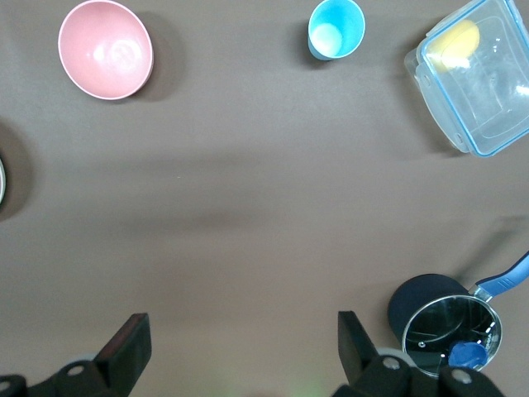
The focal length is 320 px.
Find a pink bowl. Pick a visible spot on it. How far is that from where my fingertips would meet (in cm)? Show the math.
Where the fingertips would meet: at (245, 316), depth ≈ 16.4 cm
Pink bowl: at (105, 45), depth ≈ 49.8 cm
Ahead = object depth - fingertip depth = 49.8 - 16.4 = 33.4 cm
Right of the fingertips ≈ -24.2 cm
Down from the fingertips ≈ -30.2 cm
Distance = sqrt(ahead^2 + right^2 + down^2) = sqrt(33.4^2 + (-24.2)^2 + (-30.2)^2) = 51.1 cm
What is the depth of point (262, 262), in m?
0.605
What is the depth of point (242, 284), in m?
0.617
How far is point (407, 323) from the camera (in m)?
0.546
